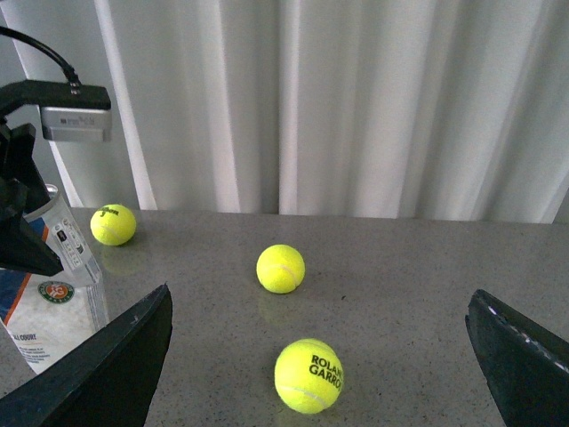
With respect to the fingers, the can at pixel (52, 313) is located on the left.
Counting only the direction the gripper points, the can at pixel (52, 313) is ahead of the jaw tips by 5.0 inches.
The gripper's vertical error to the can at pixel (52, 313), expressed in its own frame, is 5.4 inches down.
